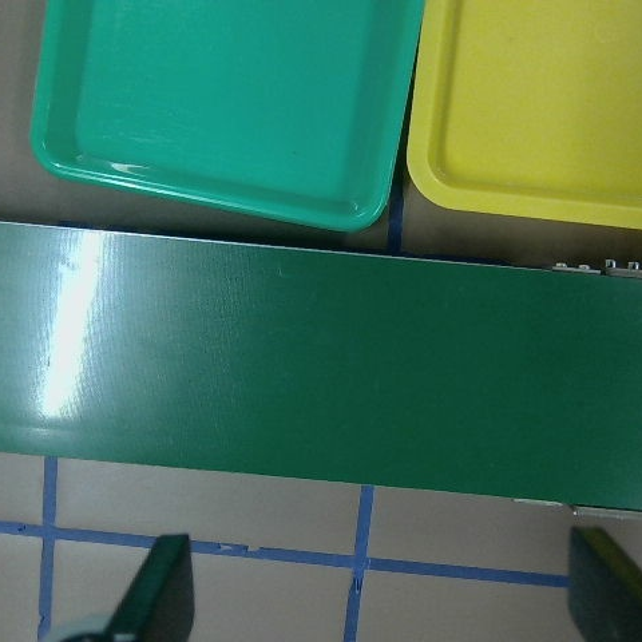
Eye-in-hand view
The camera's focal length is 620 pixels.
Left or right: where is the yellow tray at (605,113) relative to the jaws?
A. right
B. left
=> A.
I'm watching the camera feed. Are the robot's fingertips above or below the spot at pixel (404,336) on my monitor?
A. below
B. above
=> A.
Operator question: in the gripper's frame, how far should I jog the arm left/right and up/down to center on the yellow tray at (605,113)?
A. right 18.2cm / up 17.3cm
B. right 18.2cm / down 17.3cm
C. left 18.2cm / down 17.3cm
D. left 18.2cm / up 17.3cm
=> A.
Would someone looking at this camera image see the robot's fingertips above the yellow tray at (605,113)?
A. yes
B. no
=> B.
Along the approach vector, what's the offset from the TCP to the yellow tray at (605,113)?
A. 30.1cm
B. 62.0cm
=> A.
